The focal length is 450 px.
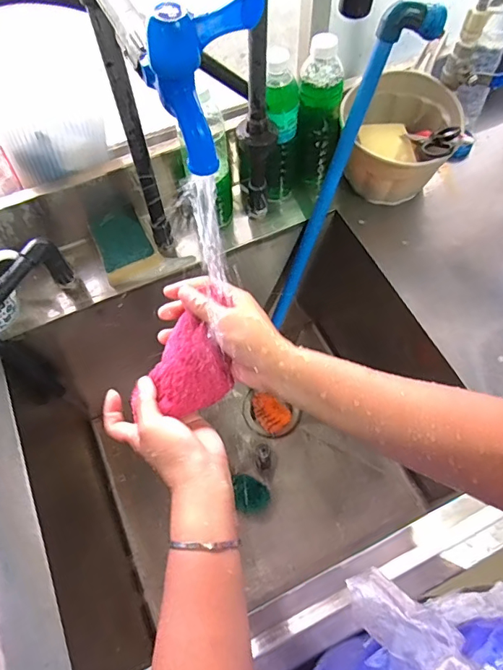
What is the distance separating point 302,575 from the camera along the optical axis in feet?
2.593

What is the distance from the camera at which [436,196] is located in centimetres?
70.7

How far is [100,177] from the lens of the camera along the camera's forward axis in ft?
2.012

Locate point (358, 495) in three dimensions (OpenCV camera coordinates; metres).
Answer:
(0.198, 0.297, 0.837)

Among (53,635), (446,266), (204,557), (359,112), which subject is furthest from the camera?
(446,266)

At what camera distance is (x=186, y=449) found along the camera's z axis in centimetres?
38.7

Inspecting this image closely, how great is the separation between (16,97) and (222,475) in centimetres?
63.2

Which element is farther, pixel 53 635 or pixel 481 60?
pixel 481 60

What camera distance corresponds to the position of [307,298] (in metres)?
0.981

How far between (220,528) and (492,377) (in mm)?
396

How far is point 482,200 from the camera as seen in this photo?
0.689 metres

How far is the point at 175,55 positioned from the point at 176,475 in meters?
0.303

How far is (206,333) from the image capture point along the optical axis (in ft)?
1.384

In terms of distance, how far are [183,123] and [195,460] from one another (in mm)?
259

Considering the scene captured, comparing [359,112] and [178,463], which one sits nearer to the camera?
[178,463]

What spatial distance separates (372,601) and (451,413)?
150 mm

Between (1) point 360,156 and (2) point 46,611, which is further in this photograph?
(1) point 360,156

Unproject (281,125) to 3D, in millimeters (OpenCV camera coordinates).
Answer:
(39, -275, 596)

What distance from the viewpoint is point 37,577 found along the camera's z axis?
1.557 ft

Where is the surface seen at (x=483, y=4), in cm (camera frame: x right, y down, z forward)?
(28.9, -41.2, 56.6)

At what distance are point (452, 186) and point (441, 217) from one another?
0.227 ft

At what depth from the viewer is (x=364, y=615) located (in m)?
0.279

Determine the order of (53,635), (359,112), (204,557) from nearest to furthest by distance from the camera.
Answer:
(204,557)
(53,635)
(359,112)
